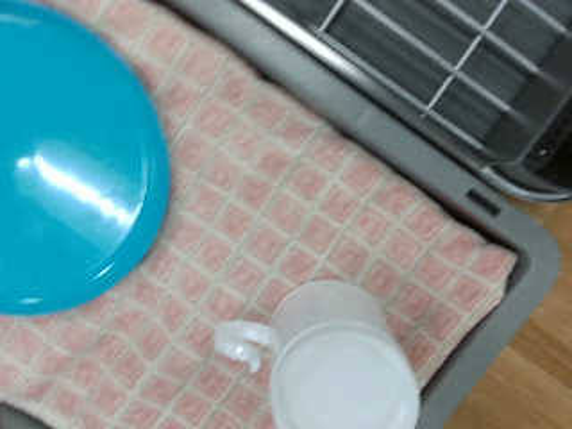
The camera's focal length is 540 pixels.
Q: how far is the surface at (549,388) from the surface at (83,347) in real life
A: 345 mm
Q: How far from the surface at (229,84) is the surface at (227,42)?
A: 23 mm
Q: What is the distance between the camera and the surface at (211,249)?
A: 316 mm
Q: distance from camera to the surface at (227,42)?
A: 288 mm
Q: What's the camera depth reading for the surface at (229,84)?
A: 301 mm
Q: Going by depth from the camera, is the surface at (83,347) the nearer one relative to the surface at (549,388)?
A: yes
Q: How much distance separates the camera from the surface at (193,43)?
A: 291 mm
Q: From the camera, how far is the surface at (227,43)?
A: 289 mm
